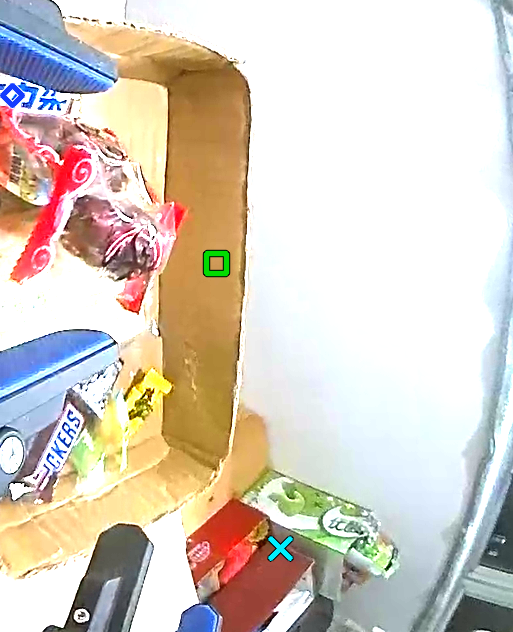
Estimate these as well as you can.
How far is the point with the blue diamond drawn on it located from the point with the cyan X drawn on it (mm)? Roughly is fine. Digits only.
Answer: 899
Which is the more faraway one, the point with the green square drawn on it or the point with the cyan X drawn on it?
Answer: point with the cyan X drawn on it
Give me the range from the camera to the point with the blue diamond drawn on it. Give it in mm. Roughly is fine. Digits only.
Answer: 181
